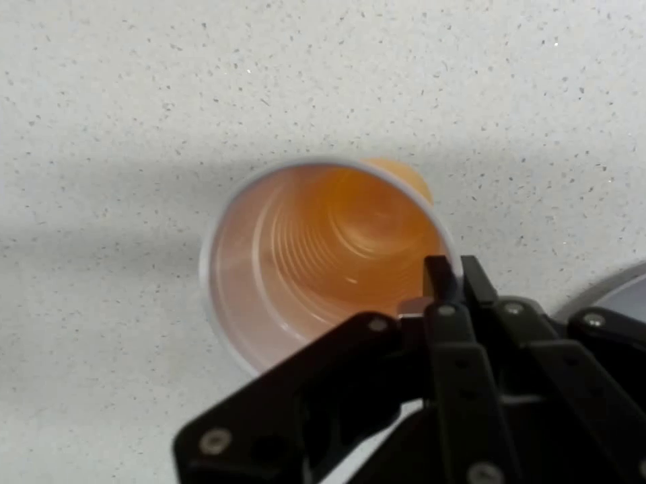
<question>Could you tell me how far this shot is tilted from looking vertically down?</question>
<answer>23°.</answer>
